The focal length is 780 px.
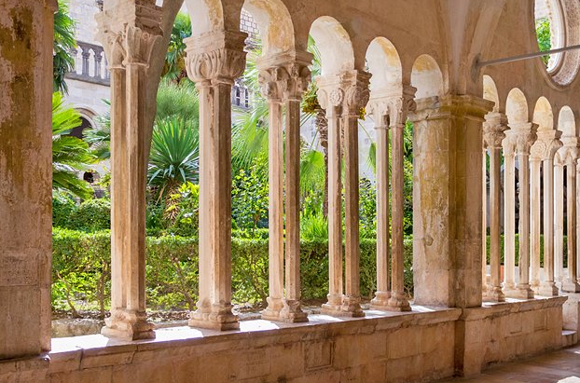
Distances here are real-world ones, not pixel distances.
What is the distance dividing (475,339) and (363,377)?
1694 mm

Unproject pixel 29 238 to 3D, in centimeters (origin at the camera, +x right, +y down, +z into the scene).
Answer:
(-130, 23, 387)

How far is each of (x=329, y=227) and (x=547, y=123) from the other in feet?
13.8

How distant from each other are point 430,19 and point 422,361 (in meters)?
3.07

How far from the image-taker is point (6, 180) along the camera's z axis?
3807 mm

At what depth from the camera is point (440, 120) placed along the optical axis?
7.29 metres

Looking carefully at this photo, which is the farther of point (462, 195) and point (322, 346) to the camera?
point (462, 195)

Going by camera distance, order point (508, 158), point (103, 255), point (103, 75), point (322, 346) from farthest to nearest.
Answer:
point (103, 75) > point (508, 158) > point (103, 255) > point (322, 346)

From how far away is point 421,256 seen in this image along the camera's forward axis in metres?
7.31

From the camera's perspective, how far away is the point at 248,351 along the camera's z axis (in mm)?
5043

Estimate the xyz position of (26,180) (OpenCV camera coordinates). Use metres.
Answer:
(-1.32, -0.06, 3.89)

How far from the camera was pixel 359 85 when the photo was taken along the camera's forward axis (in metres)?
6.26

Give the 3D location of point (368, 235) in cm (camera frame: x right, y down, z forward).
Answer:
(102, 57, 1010)

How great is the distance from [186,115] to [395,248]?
8.80m

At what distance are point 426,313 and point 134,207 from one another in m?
3.09

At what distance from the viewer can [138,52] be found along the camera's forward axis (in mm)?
4619

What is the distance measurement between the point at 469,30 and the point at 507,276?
2.89m

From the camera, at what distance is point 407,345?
6.51 metres

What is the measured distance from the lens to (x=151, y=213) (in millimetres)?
10763

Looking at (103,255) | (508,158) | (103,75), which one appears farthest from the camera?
(103,75)

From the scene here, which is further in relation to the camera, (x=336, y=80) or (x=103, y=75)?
(x=103, y=75)

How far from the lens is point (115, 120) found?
4636 millimetres

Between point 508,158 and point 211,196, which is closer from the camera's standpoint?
point 211,196
